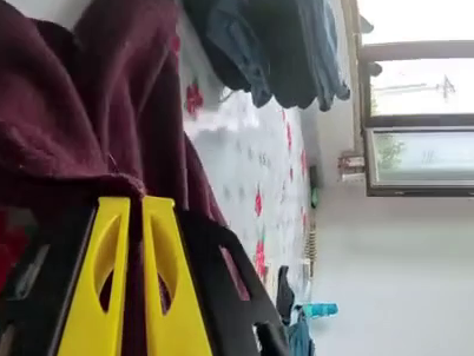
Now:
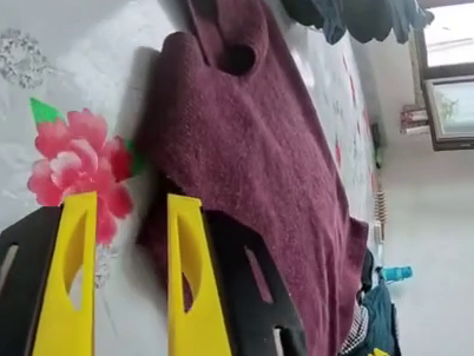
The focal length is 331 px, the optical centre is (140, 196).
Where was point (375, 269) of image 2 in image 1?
[295, 307]
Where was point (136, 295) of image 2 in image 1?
hidden
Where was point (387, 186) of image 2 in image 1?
[320, 226]
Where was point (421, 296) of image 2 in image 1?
[345, 331]
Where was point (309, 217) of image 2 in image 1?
hidden
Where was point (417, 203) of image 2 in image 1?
[349, 243]
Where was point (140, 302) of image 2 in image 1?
hidden
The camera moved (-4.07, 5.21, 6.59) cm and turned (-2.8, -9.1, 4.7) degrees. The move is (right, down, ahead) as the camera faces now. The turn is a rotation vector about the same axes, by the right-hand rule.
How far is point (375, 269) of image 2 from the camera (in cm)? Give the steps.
Same point in image 1: (295, 307)
Lens distortion: too large to triangulate
Depth by eye ~ 100.6 cm
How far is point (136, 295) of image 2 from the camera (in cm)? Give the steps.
Same point in image 1: hidden, so can't triangulate
Depth by eye ~ 19.8 cm
